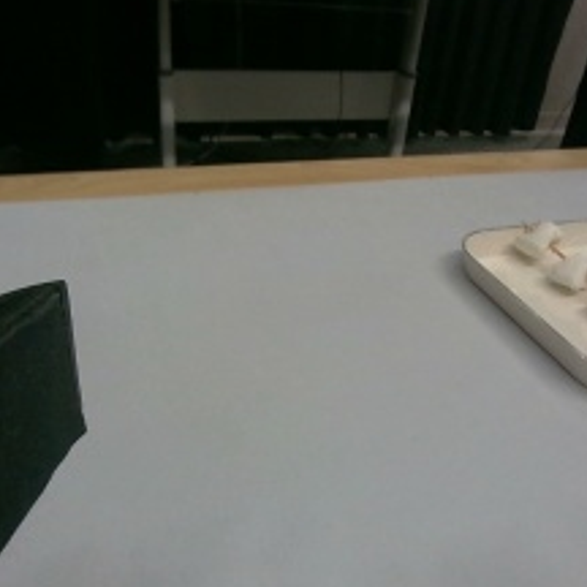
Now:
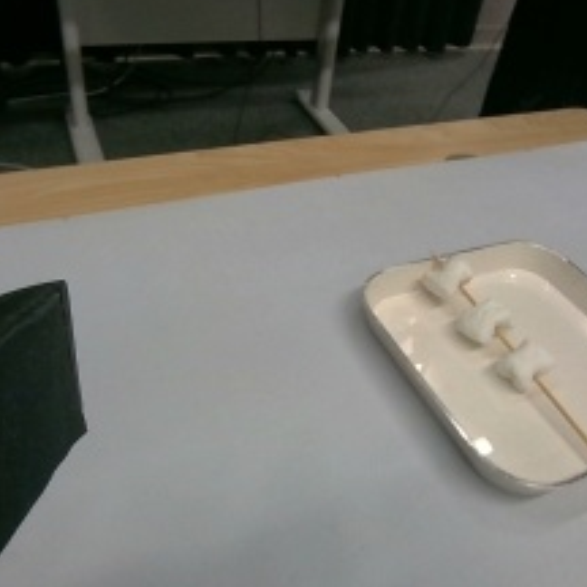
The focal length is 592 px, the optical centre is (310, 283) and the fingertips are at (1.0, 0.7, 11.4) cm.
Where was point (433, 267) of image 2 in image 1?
[524, 232]
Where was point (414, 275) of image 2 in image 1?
[507, 240]
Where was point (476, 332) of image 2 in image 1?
[569, 278]
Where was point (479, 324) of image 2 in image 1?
[572, 270]
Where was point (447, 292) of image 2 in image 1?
[538, 248]
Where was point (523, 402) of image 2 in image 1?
out of view
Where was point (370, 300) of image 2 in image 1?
[471, 251]
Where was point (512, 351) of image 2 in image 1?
out of view
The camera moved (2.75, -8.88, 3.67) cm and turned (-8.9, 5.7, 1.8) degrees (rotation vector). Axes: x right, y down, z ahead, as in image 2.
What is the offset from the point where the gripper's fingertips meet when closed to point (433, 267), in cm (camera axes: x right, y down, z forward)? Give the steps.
Match in image 1: (524, 232)
Lens distortion: small
Corrected for the turn = (524, 232) rotated by (8.9, -5.7, -1.8) degrees = (461, 134)
Disparity in y = 134 − 267 = -133 px
Pixels from centre = 134 − 283 = -149 px
Depth = (focal length × move down − pixels from centre × move ahead) ÷ disparity = (592 × (-8.88) − (-149) × 3.67) ÷ (-133) = (-5256.96 − (-546.83)) ÷ (-133) = -4710.13 ÷ (-133) = 35.4 cm
Right of the camera = (x − centre x) × depth ÷ focal length = (433 − 310) × 35.4 ÷ 592 = 7.4 cm
Down from the camera = (y − centre y) × depth ÷ focal length = (267 − 283) × 35.4 ÷ 592 = -1.0 cm
From the fingertips = (right, down, depth) − fingertips = (7.4, -1.0, 35.4) − (1.0, 0.7, 11.4) = (6.4, -1.7, 24.0) cm
If I closed now, would that point be between the fingertips? no
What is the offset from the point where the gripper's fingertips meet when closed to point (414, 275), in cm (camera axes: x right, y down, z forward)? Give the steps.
Match in image 1: (507, 240)
Lens distortion: small
Corrected for the turn = (507, 240) rotated by (8.9, -5.7, -1.8) degrees = (444, 143)
Disparity in y = 143 − 275 = -132 px
Pixels from centre = 143 − 283 = -140 px
Depth = (focal length × move down − pixels from centre × move ahead) ÷ disparity = (592 × (-8.88) − (-140) × 3.67) ÷ (-132) = (-5256.96 − (-513.8)) ÷ (-132) = -4743.16 ÷ (-132) = 35.9 cm
Right of the camera = (x − centre x) × depth ÷ focal length = (414 − 310) × 35.9 ÷ 592 = 6.3 cm
Down from the camera = (y − centre y) × depth ÷ focal length = (275 − 283) × 35.9 ÷ 592 = -0.5 cm
From the fingertips = (right, down, depth) − fingertips = (6.3, -0.5, 35.9) − (1.0, 0.7, 11.4) = (5.3, -1.2, 24.5) cm
If I closed now, would that point be between the fingertips? no
